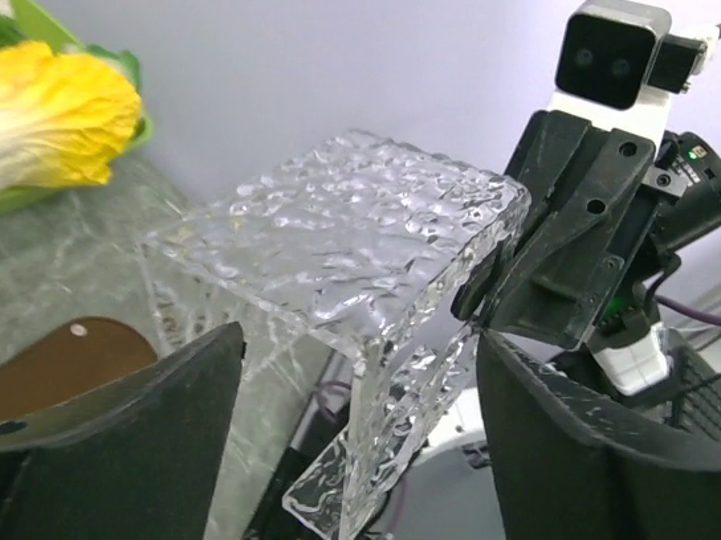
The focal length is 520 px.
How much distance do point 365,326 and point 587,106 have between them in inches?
7.65

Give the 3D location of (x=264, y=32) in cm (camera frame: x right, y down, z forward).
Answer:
(-12.3, -30.6, 67.3)

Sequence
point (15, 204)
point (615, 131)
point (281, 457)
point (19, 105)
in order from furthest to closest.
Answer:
point (281, 457) > point (15, 204) > point (19, 105) > point (615, 131)

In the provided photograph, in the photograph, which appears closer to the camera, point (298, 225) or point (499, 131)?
point (298, 225)

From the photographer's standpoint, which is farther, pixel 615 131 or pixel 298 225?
pixel 615 131

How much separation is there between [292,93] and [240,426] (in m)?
0.430

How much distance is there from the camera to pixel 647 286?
364 mm

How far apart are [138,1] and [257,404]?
0.544 metres

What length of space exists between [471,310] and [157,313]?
10.7 centimetres

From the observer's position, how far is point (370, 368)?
12.1 cm

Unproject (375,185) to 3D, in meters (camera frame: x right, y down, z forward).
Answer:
(0.005, -0.028, 0.175)

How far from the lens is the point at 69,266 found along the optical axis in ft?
1.749

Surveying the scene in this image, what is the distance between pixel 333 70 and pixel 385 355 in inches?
24.36

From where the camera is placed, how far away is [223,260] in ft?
0.461

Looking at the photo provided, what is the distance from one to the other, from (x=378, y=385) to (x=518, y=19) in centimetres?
60.1

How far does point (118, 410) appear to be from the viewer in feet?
0.282

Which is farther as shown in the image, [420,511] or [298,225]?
[420,511]

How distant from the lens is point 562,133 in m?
0.237

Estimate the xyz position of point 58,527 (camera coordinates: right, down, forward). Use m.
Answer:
(-0.039, 0.033, 0.067)

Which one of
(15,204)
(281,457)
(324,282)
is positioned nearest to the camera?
(324,282)

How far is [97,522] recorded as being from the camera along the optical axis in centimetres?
7.6

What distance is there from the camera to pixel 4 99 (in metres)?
0.388

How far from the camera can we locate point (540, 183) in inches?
8.90
